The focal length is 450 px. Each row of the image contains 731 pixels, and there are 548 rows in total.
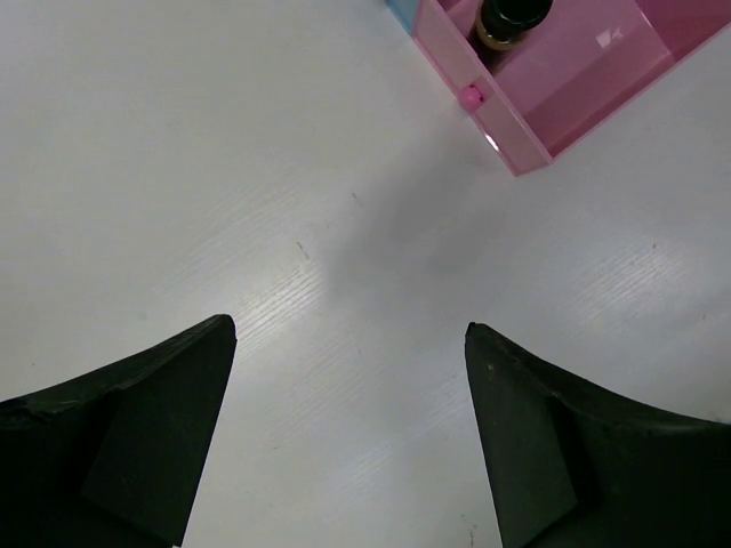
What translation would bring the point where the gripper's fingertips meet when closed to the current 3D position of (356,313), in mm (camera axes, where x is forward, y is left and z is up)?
(246, 2, -14)

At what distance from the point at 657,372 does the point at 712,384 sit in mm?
52

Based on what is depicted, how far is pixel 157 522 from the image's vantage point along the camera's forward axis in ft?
0.32

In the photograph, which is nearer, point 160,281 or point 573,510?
point 573,510

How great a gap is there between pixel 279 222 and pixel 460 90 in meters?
0.19

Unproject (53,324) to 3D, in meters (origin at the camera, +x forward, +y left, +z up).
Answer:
(0.397, 0.280, -0.042)

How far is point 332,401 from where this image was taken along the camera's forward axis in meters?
0.40

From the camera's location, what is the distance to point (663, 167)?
15.15 inches

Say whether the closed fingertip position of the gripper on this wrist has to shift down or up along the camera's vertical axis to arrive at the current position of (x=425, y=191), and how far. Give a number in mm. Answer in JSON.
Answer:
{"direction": "up", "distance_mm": 92}

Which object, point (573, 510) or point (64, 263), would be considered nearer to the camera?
point (573, 510)

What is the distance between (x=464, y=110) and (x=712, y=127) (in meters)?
0.21

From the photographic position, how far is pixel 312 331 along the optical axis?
1.303ft

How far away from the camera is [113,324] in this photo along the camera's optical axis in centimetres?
39.7

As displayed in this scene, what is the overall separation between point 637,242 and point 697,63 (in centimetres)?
15.8

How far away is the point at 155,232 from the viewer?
39.0 cm

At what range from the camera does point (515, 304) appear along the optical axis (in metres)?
0.40

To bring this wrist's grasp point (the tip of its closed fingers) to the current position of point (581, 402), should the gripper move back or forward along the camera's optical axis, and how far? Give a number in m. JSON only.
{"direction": "back", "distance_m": 0.070}

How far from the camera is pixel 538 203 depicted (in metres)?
0.39

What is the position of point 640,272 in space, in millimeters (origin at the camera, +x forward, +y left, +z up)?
(393, -242, 5)

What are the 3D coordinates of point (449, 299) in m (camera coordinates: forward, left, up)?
(0.395, -0.074, -0.019)

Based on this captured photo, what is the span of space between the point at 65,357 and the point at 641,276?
51.9 centimetres

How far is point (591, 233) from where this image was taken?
1.279 ft

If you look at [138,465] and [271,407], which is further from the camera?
[271,407]

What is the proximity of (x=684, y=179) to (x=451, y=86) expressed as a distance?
0.719 feet

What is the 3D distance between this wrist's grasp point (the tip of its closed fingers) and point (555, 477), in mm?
84
